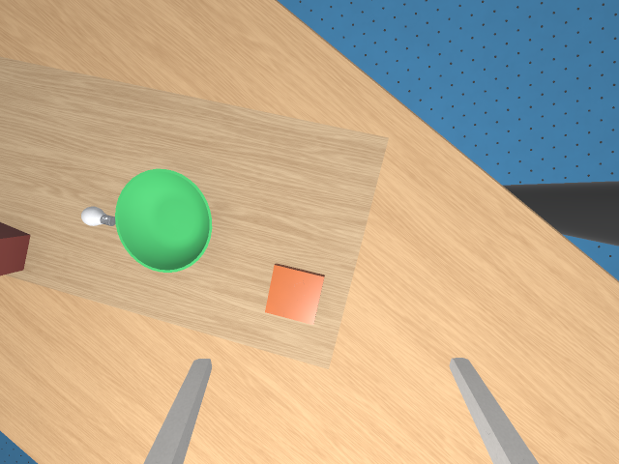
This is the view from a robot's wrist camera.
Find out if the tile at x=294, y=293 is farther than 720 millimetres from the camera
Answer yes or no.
No
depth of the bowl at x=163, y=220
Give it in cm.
About 36.0 centimetres from the camera.
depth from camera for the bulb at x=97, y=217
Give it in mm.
I'd say 355 millimetres.
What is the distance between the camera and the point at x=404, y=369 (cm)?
About 35.0 centimetres.
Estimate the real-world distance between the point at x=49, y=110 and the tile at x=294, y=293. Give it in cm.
I get 36.5 centimetres.
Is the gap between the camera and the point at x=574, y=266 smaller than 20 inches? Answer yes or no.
Yes
